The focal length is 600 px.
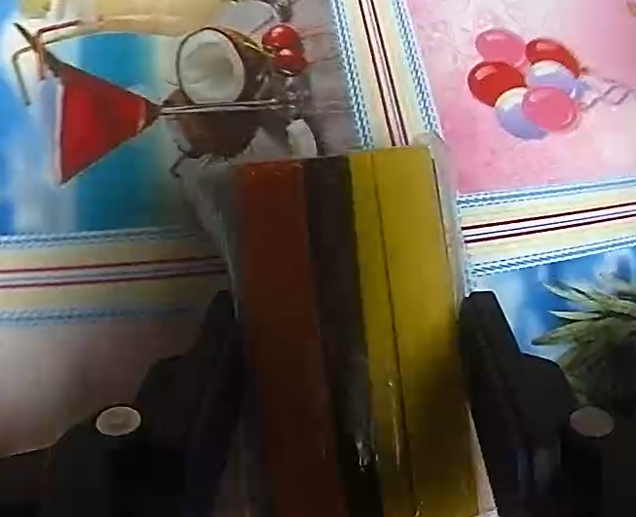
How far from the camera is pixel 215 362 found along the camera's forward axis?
9.8 centimetres

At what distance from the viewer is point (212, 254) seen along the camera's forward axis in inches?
5.61

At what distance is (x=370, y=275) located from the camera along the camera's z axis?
0.12 meters

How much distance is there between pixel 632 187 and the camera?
17.2 cm

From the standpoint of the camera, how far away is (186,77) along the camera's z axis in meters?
0.15

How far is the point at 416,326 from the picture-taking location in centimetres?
11.7

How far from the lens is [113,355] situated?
13.2 centimetres

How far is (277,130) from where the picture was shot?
0.506 feet

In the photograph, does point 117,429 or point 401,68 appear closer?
point 117,429

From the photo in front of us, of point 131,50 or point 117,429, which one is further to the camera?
point 131,50

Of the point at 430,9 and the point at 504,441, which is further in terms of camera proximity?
the point at 430,9

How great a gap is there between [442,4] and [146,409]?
0.503ft

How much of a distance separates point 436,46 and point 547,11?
0.05 m

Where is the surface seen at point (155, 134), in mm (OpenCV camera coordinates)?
(-42, -31, 147)

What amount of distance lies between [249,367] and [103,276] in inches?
1.83

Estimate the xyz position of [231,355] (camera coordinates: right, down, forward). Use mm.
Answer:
(-15, 17, 104)

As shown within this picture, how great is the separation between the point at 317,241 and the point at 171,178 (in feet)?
0.16

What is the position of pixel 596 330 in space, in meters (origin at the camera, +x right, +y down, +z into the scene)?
(0.077, 0.023, 0.156)

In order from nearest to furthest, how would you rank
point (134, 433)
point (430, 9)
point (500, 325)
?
point (134, 433) < point (500, 325) < point (430, 9)

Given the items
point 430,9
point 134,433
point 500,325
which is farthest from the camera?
point 430,9

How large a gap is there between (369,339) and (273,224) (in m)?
0.03

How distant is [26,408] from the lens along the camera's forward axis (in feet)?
0.41
